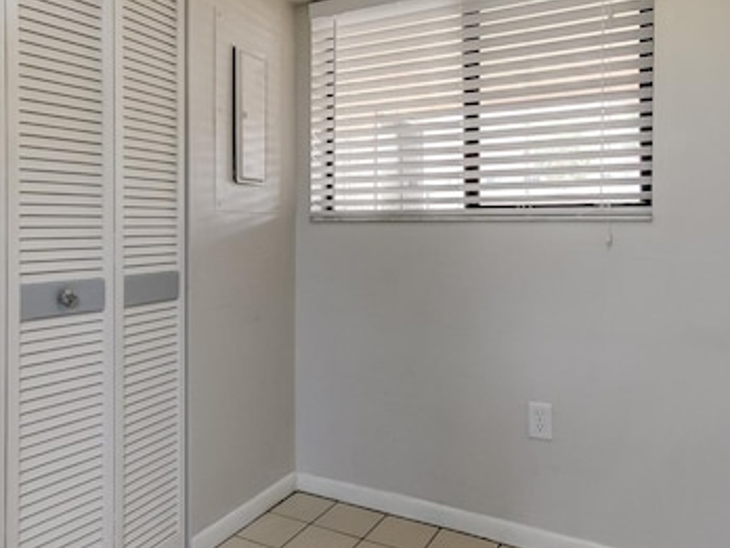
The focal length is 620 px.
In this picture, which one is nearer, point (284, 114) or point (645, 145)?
point (645, 145)

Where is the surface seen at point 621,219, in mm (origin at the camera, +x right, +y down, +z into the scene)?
(836, -187, 2106)

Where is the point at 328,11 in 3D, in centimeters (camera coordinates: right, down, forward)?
(-15, -109, 248)

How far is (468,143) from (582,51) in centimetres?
49

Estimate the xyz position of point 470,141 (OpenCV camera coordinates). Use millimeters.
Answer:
(390, -500, 2326)

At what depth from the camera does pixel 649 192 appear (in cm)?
208

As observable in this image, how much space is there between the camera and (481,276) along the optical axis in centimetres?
233

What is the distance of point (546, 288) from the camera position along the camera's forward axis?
2231mm

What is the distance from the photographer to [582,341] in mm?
2198

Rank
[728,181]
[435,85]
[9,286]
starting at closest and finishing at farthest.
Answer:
[9,286]
[728,181]
[435,85]

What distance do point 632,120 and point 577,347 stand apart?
776mm

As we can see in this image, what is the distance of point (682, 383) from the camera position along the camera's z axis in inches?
81.8

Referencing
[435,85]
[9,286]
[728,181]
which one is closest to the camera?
[9,286]

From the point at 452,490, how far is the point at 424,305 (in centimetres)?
70

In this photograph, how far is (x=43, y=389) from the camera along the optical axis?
63.7 inches

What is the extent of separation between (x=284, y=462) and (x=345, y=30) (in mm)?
1829

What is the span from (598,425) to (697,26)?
4.32 ft

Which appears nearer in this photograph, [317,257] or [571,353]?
[571,353]

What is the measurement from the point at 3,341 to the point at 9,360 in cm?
5

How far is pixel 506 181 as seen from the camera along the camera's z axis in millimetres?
2271

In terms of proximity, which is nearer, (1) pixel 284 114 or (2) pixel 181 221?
(2) pixel 181 221

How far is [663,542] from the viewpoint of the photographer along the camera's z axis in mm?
2146

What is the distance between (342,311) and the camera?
2606mm
